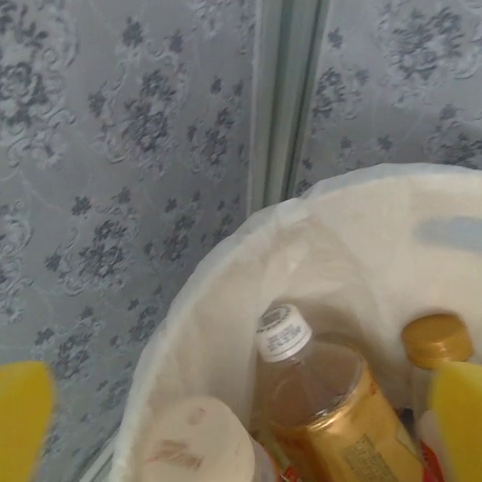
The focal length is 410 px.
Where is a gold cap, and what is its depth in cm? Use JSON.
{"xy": [435, 339], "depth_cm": 25.4}
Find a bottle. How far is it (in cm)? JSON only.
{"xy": [329, 418], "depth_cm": 20.6}
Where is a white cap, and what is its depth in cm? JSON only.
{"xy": [283, 332], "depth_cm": 21.9}
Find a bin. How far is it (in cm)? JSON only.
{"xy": [383, 244], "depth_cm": 21.3}
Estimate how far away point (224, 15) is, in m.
0.232
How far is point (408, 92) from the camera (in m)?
0.275
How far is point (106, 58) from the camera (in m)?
0.178
